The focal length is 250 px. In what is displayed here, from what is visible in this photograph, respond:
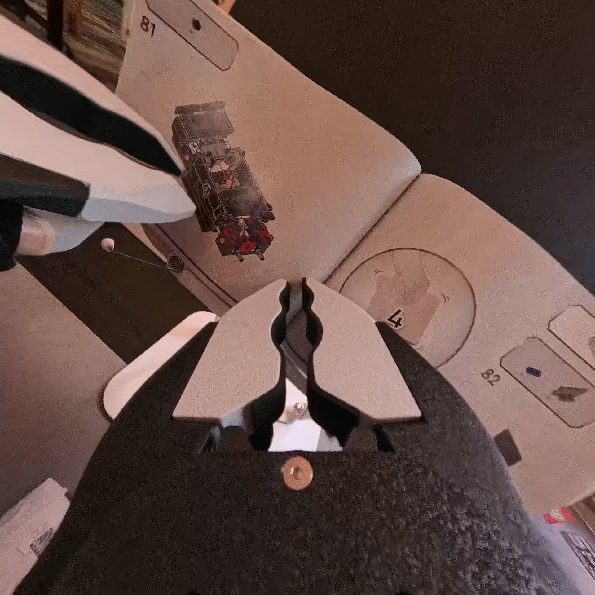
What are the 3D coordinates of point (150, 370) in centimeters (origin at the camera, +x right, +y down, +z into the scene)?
(-15.3, 7.6, 25.9)

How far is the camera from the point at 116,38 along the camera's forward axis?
11.925 ft

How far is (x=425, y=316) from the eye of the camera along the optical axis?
0.448 feet

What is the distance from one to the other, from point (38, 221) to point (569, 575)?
1.784ft

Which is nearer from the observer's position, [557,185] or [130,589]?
[130,589]

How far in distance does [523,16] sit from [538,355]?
0.17 metres

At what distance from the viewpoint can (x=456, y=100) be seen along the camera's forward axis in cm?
13.4

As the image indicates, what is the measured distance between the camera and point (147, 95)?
150 millimetres

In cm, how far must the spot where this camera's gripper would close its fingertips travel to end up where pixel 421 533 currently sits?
11.5

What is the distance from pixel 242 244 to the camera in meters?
0.14

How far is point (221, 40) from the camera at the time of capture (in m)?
0.14

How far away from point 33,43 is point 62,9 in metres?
3.53

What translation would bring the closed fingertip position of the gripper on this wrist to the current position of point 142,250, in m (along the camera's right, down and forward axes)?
(-0.227, -0.060, 0.222)

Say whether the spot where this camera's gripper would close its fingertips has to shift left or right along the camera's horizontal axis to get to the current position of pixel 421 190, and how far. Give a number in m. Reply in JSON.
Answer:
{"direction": "right", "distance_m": 0.067}

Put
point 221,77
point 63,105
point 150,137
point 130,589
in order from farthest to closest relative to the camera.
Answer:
1. point 221,77
2. point 150,137
3. point 63,105
4. point 130,589

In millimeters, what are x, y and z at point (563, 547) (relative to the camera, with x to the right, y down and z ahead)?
(295, 277, 277)

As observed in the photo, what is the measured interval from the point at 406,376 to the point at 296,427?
0.27 m

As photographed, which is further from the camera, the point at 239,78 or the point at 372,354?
the point at 239,78

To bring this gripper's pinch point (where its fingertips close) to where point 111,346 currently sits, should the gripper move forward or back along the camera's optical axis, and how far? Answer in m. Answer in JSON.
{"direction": "forward", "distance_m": 0.113}

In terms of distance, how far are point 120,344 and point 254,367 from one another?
10.12 inches

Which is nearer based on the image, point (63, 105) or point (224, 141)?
point (63, 105)

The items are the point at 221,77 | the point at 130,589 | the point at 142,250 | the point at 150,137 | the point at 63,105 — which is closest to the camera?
the point at 130,589

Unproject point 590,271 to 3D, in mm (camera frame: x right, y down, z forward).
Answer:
(151, -13, 128)

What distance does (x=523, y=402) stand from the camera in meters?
0.14

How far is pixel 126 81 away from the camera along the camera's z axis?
152 millimetres

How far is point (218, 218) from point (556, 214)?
0.18 m

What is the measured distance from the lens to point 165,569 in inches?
1.52
